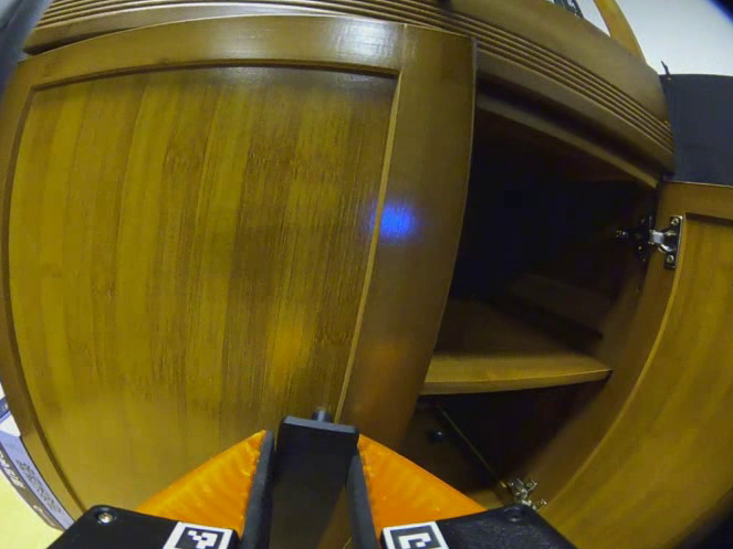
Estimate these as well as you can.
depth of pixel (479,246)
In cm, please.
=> 48.9 cm
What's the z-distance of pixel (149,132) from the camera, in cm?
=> 11.6 cm
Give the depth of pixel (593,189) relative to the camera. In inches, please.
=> 13.0 in
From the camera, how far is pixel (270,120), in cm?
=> 12.1 cm
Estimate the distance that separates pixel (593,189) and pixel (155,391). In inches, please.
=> 17.4 in
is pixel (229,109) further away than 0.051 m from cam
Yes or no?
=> yes
